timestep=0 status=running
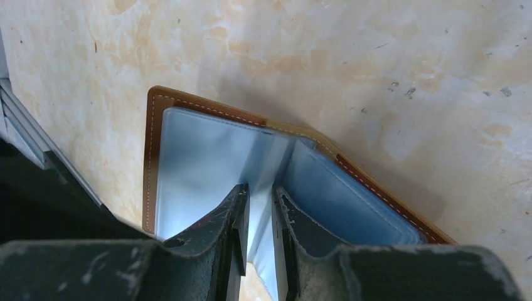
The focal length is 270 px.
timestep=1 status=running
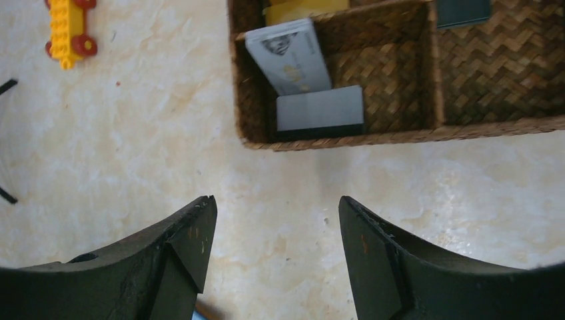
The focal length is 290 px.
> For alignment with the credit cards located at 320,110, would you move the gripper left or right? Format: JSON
{"value": "right"}
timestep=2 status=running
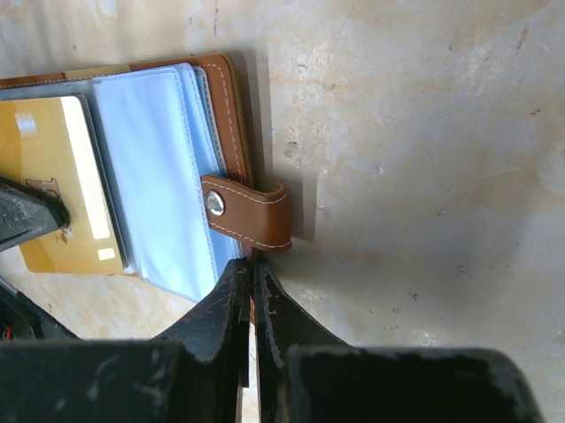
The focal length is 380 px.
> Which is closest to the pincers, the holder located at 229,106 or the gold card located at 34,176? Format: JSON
{"value": "holder"}
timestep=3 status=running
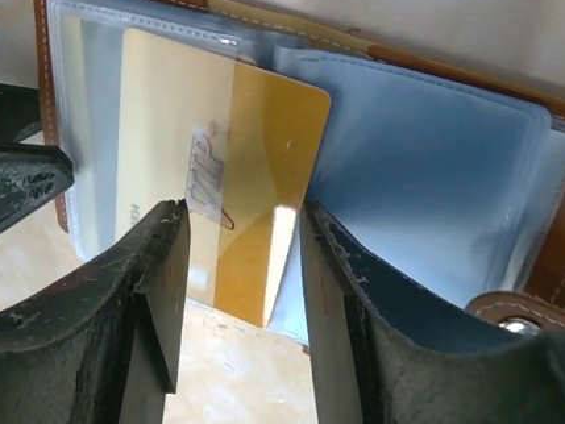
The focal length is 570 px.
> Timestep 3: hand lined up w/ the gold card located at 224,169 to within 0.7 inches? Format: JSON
{"value": true}
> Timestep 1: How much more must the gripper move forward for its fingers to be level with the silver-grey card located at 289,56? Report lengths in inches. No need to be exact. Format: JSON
{"value_in": 6}
